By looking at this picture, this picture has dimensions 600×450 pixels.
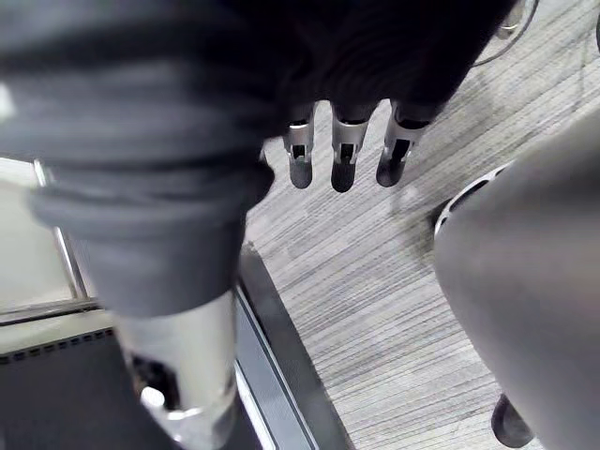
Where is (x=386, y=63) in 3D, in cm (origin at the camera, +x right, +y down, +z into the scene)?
(2.6, -4.8, 7.9)

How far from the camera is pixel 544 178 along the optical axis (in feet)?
0.513

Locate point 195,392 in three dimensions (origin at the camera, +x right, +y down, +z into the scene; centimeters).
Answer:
(-2.7, 4.4, 8.1)

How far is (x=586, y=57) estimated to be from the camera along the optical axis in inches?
17.65

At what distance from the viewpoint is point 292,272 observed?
656mm

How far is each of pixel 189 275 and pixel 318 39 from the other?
59mm

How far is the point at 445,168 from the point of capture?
0.531m

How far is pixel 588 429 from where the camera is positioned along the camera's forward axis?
0.125 meters

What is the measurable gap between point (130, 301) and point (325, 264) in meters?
0.570

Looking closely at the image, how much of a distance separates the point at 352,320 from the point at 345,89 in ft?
1.876

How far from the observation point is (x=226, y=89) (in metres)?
0.052

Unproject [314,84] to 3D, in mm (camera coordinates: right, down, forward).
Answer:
(6, -39, 74)

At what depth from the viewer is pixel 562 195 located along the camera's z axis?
5.43 inches

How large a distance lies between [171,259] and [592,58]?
707 mm

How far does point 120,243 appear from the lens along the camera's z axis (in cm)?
5.7

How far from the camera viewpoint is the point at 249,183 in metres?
0.063

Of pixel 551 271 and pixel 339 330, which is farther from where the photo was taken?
pixel 339 330

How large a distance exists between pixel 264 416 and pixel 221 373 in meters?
0.536

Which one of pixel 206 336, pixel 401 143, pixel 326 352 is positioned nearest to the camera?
pixel 206 336

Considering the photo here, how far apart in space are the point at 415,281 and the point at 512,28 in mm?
475

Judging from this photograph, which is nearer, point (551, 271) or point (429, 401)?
point (551, 271)

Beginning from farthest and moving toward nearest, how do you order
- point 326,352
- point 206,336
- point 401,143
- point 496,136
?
1. point 326,352
2. point 496,136
3. point 401,143
4. point 206,336

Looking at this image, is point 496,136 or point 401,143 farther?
point 496,136
